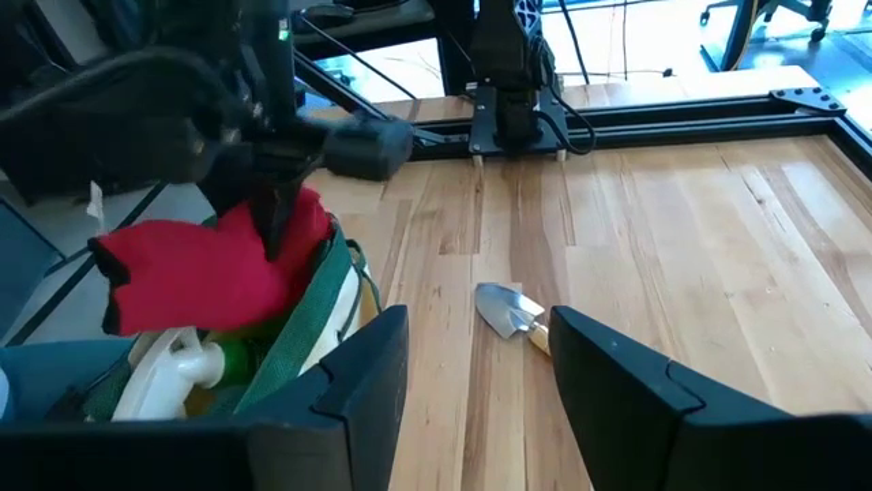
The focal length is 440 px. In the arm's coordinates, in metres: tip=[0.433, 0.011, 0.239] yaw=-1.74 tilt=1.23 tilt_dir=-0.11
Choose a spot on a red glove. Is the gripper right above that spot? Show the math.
Red glove: at (192, 274)
Going straight down, the gripper lands: below the image
Gap right in the image ≈ -0.153 m
Gap up in the image ≈ 0.094 m
Image right, in the arm's axes = (cos(yaw), sin(yaw)) = (cos(-1.74), sin(-1.74)) = (-0.168, -0.986)
Image up, in the arm's axes = (-sin(yaw), cos(yaw)) = (0.986, -0.168)
Move = gap right × image right + gap up × image up = -0.153 × (-0.168, -0.986) + 0.094 × (0.986, -0.168) = (0.118, 0.135) m
New position = tip + move = (0.433, 0.011) + (0.118, 0.135) = (0.551, 0.146) m
Length of the move = √(0.118² + 0.135²) = 0.179 m
Lined up (within 0.02 m)? 0.179 ≥ 0.02, so no
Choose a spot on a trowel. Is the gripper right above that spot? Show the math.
Trowel: at (510, 311)
Going straight down, the gripper lands: below the image
Gap right in the image ≈ 0.011 m
Gap up in the image ≈ 0.195 m
Image right, in the arm's axes = (cos(yaw), sin(yaw)) = (cos(-1.74), sin(-1.74)) = (-0.168, -0.986)
Image up, in the arm's axes = (-sin(yaw), cos(yaw)) = (0.986, -0.168)
Move = gap right × image right + gap up × image up = 0.011 × (-0.168, -0.986) + 0.195 × (0.986, -0.168) = (0.190, -0.044) m
New position = tip + move = (0.433, 0.011) + (0.190, -0.044) = (0.623, -0.033) m
Length of the move = √(0.190² + (-0.044)²) = 0.195 m
Lined up (within 0.02 m)? 0.195 ≥ 0.02, so no
